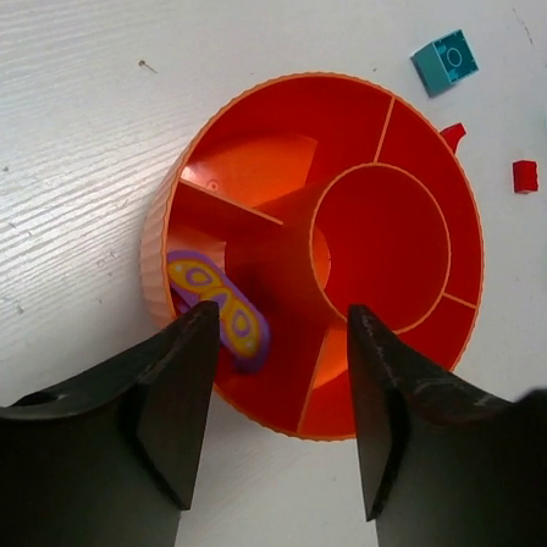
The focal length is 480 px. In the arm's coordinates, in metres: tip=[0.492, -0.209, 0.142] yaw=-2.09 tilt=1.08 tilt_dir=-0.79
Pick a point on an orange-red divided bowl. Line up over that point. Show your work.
Orange-red divided bowl: pixel (320, 189)
Going straight down, the gripper lands at: (234, 314)
Error right in the picture ≈ 0.016 m
Error up in the picture ≈ 0.042 m
Picture right, in the arm's axes = (cos(yaw), sin(yaw)) = (cos(-2.09), sin(-2.09)) = (-0.496, -0.868)
Picture up, in the arm's axes = (-sin(yaw), cos(yaw)) = (0.868, -0.496)
Move = error right × picture right + error up × picture up = 0.016 × (-0.496, -0.868) + 0.042 × (0.868, -0.496) = (0.029, -0.035) m
Target = tip + move = (0.492, -0.209) + (0.029, -0.035) = (0.521, -0.244) m
Distance to move = √(0.029² + (-0.035)²) = 0.045 m
Lined up already (within 0.02 m)? 0.045 ≥ 0.02, so no
